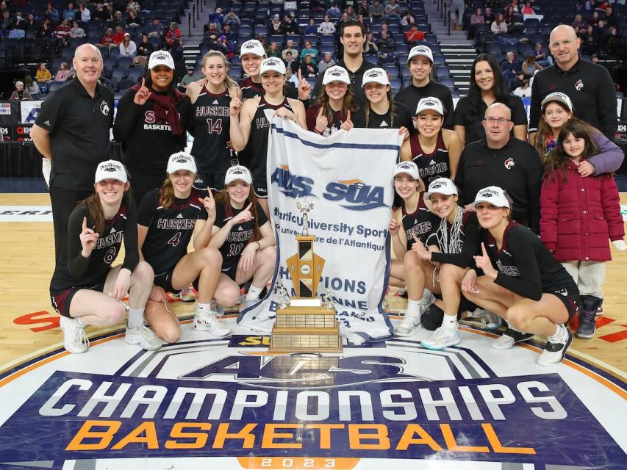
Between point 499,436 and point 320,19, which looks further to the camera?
point 320,19

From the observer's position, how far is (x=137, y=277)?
4.27 meters

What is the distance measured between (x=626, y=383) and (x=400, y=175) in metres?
1.88

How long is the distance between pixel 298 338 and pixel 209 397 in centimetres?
85

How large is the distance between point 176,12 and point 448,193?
55.4ft

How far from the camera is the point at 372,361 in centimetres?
397

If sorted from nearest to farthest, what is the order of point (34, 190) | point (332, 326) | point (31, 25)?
point (332, 326)
point (34, 190)
point (31, 25)

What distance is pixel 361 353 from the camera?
4113 mm

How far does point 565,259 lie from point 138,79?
40.3 feet

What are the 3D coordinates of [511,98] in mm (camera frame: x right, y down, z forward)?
(1399, -965, 4652)

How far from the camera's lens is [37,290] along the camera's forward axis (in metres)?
5.58

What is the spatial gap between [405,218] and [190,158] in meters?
1.54

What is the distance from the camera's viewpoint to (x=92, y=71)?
14.5 feet

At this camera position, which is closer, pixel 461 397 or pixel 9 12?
pixel 461 397

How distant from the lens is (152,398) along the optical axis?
3.44 m

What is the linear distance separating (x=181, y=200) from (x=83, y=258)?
0.82 m

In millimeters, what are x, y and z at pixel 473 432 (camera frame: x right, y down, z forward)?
(745, 917, 3058)

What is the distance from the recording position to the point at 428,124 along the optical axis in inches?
177

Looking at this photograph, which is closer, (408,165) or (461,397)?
(461,397)

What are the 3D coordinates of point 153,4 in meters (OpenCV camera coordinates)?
(-4.73, -6.84, 19.71)

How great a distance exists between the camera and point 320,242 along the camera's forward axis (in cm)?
480

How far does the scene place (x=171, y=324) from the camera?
4317 mm

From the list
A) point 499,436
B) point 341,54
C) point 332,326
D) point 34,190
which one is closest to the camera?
point 499,436
